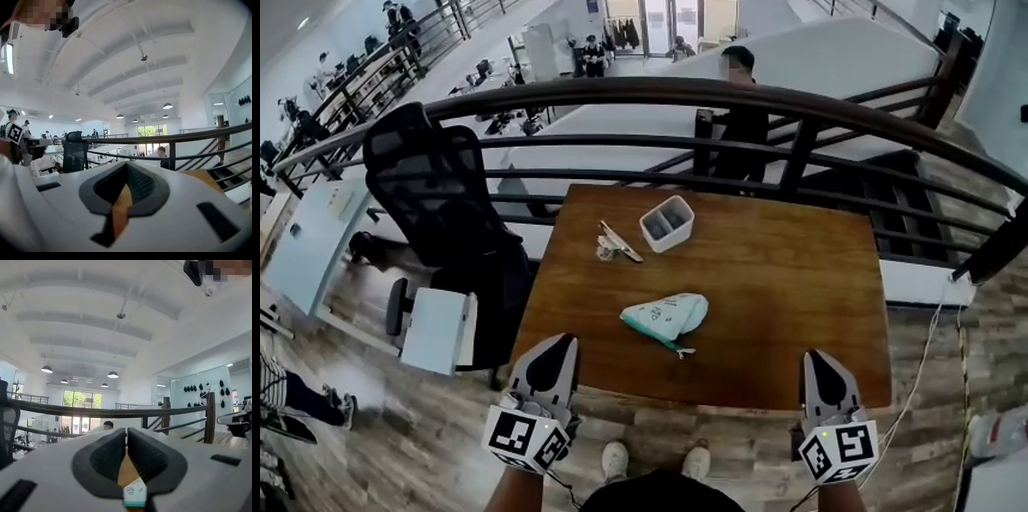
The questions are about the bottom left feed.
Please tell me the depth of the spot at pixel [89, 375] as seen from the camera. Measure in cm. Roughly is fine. I'd say 589 centimetres.
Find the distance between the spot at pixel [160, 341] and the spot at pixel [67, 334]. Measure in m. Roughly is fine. Just about 3.87 metres.
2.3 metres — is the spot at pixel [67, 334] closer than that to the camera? No
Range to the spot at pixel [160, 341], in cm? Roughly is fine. Roughly 311 centimetres from the viewpoint.
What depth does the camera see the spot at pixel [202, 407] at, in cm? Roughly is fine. 129 centimetres.
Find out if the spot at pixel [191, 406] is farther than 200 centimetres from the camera Yes
